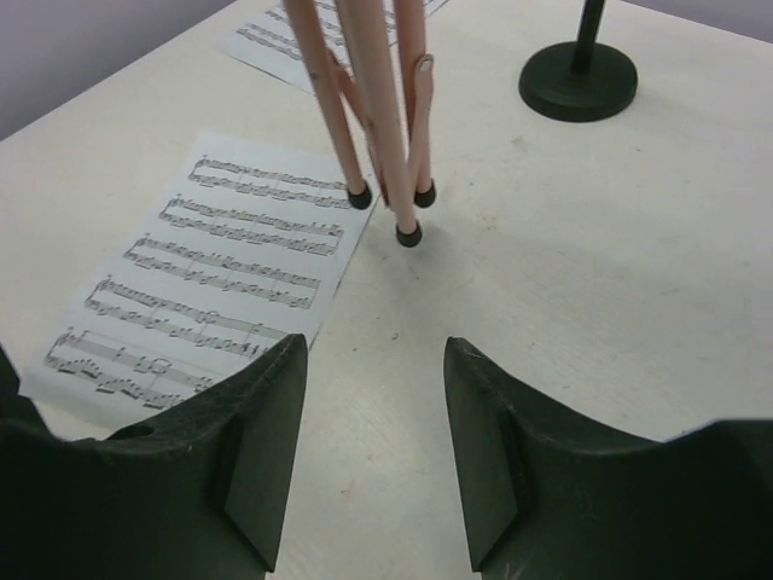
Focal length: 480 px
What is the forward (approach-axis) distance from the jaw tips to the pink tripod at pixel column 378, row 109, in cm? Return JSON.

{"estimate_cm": 12.2}

